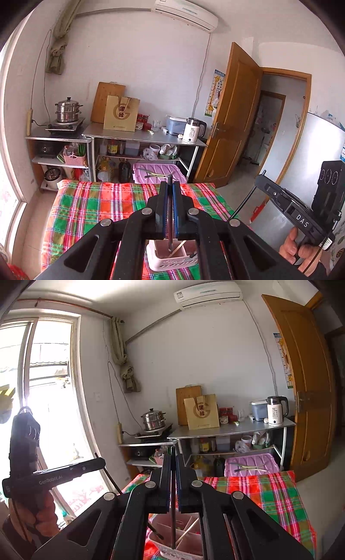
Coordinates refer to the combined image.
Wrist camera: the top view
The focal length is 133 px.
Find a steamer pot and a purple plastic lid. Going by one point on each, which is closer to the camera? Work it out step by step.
Steamer pot: pixel (68, 109), depth ≈ 86.9 cm
Purple plastic lid: pixel (159, 172), depth ≈ 142.6 cm
Compare the depths: 86.9 < 142.6
Closer to the camera: steamer pot
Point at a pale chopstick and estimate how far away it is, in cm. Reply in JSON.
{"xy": [177, 248], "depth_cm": 26.2}
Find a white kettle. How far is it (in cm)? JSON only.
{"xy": [192, 130], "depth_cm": 125.1}
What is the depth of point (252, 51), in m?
1.343
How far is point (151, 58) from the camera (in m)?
1.214
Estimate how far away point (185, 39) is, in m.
1.197
